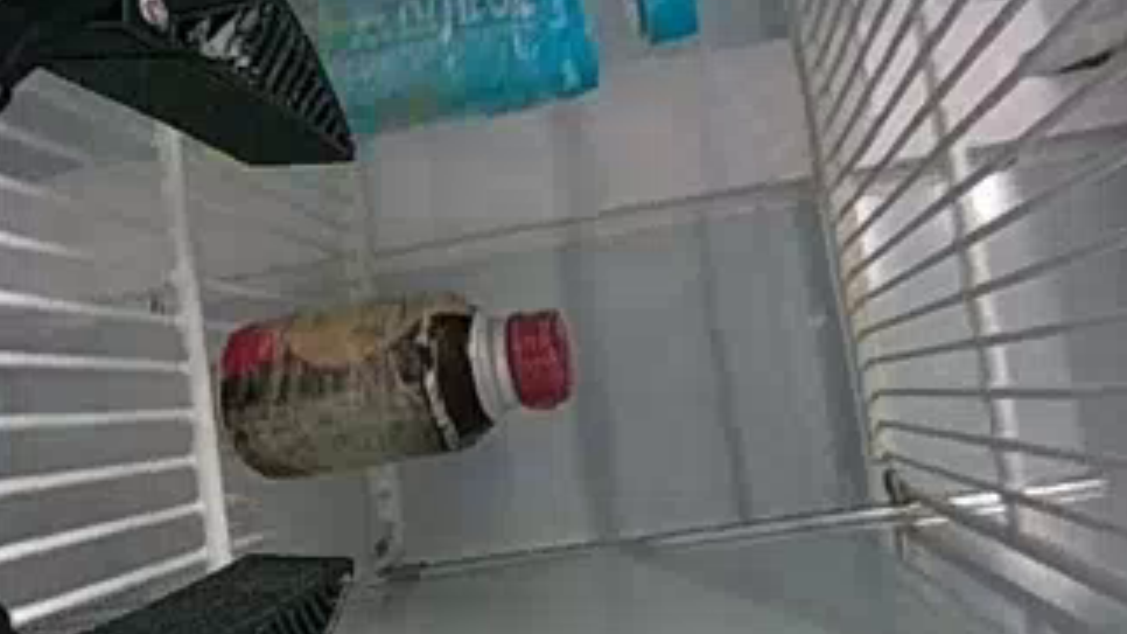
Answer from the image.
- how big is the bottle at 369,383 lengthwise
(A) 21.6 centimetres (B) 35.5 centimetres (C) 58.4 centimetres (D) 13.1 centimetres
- (D)
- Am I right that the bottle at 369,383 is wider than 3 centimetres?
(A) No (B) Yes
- (B)
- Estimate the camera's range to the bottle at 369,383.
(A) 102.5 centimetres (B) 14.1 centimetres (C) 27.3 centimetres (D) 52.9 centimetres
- (C)
